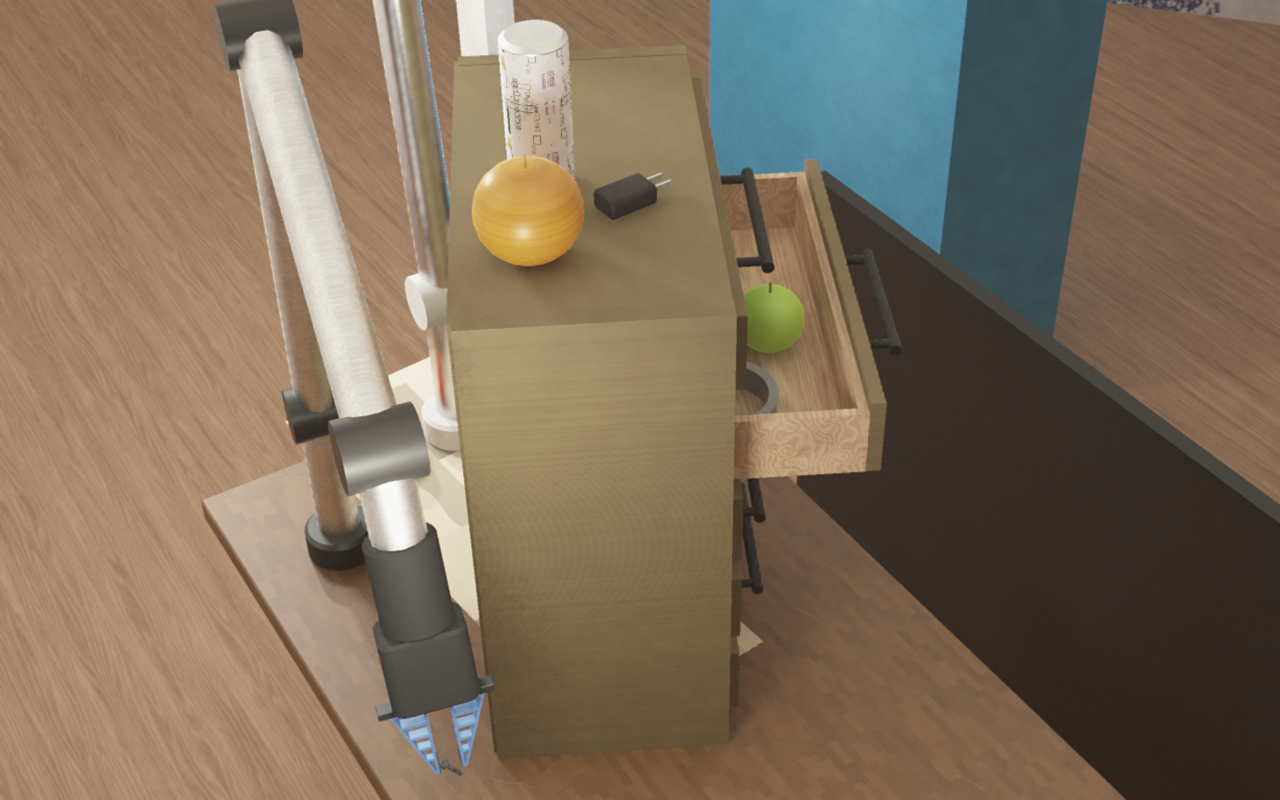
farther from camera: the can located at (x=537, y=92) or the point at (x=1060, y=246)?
point at (x=1060, y=246)
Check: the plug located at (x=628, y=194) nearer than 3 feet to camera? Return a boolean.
false
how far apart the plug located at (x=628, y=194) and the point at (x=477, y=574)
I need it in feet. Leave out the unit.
1.1
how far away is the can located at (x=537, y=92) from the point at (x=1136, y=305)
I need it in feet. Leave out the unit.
6.9
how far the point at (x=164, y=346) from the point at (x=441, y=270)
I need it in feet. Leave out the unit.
5.1
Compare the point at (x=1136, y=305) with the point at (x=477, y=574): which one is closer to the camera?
point at (x=477, y=574)
